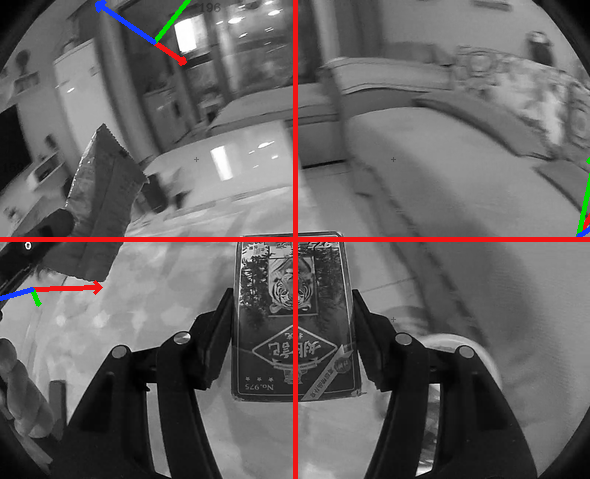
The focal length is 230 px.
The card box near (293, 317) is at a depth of ten centimetres.
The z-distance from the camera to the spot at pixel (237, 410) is nineteen centimetres.
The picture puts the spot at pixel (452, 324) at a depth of forty-five centimetres.
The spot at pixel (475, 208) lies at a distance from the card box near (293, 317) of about forty-four centimetres.
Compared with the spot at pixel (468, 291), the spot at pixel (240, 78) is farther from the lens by one hundred fifty centimetres.
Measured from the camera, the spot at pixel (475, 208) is thirty-four centimetres away.
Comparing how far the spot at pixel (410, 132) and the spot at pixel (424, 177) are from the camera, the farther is the spot at pixel (410, 132).
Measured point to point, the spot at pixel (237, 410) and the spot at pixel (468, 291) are forty-eight centimetres apart.
